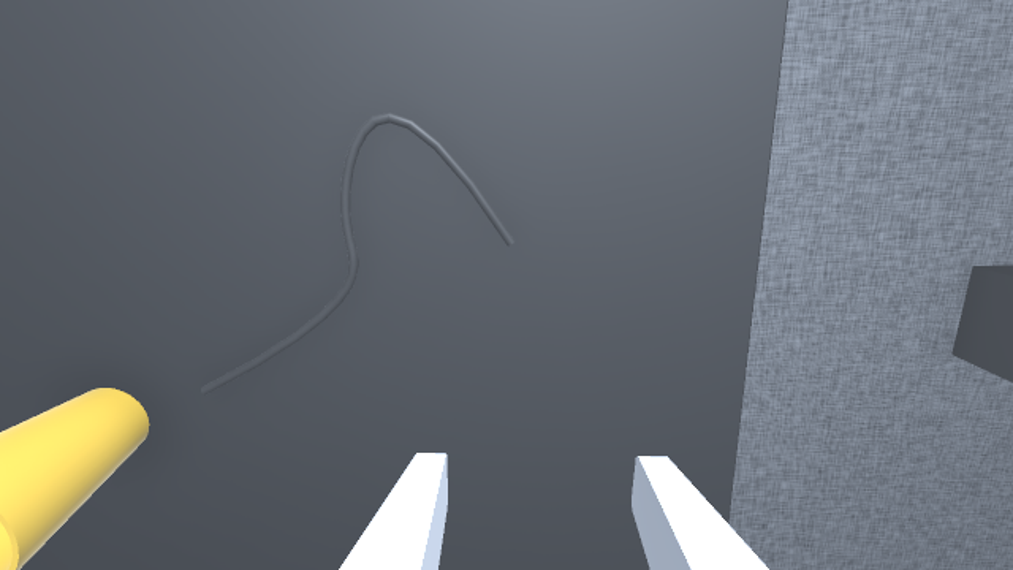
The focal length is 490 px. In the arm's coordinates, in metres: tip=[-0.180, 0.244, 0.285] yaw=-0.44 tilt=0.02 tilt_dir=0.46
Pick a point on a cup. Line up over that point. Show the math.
Cup: at (60, 466)
Where the gripper would land: (516, 276)
Error right in the picture ≈ -0.256 m
Error up in the picture ≈ -0.095 m
Picture right, in the arm's axes = (cos(yaw), sin(yaw)) = (cos(-0.44), sin(-0.44)) = (0.905, -0.426)
Picture up, in the arm's axes = (-sin(yaw), cos(yaw)) = (0.426, 0.905)
Move = error right × picture right + error up × picture up = -0.256 × (0.905, -0.426) + (-0.095) × (0.426, 0.905) = (-0.272, 0.023) m
Target = tip + move = (-0.180, 0.244) + (-0.272, 0.023) = (-0.452, 0.267) m
Length of the move = √((-0.272)² + 0.023²) = 0.273 m
Already lined up (within 0.02 m)? 0.273 ≥ 0.02, so no
